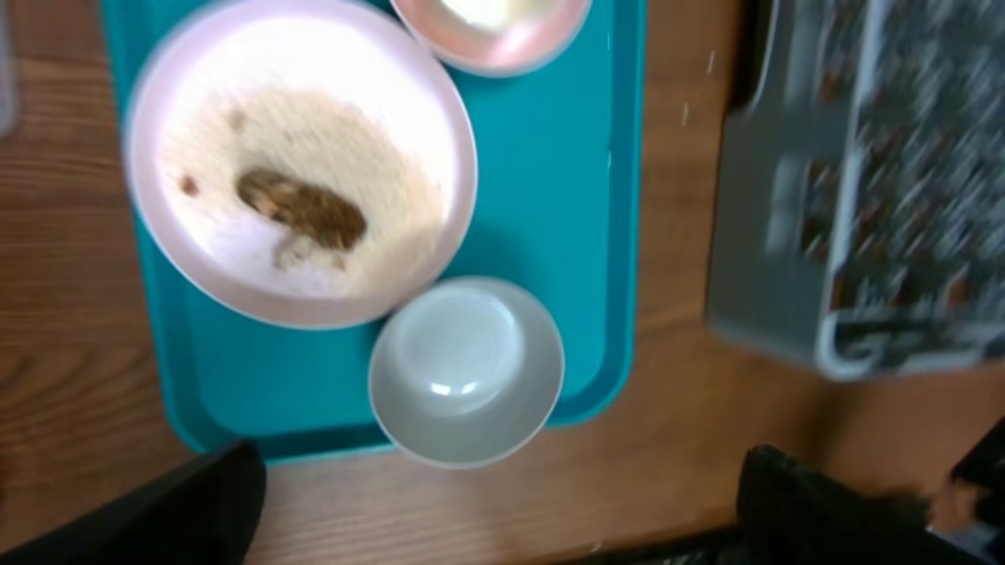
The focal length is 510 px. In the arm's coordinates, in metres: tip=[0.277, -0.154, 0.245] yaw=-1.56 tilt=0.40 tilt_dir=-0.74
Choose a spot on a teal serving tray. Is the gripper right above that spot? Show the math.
Teal serving tray: pixel (263, 383)
Where the gripper would land: (398, 276)
Offset right in the image: about -0.086 m
Offset up in the image: about -0.067 m
Image right, in the arm's axes = (cos(yaw), sin(yaw)) = (cos(-1.56), sin(-1.56)) = (0.011, -1.000)
Image up, in the arm's axes = (-sin(yaw), cos(yaw)) = (1.000, 0.011)
Move = offset right * image right + offset up * image up = -0.086 * (0.011, -1.000) + (-0.067) * (1.000, 0.011) = (-0.068, 0.085) m
New position = tip + move = (0.277, -0.154) + (-0.068, 0.085) = (0.209, -0.069) m
Distance to move = sqrt((-0.068)^2 + 0.085^2) = 0.109 m
Lined up (within 0.02 m)? 0.109 >= 0.02, so no
